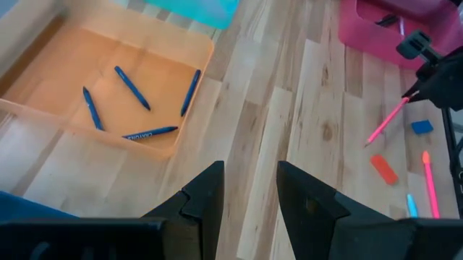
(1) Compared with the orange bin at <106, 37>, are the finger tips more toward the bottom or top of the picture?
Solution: bottom
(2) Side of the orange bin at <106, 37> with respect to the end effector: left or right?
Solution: left
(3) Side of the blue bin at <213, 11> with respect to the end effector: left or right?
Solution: left
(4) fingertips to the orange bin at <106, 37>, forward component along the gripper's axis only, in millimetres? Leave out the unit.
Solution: 316
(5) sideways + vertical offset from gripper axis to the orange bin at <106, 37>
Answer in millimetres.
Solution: left: 220; up: 72
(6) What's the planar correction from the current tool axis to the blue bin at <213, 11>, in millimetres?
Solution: left: 47; up: 116
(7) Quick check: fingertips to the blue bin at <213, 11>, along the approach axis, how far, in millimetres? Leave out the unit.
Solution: 367
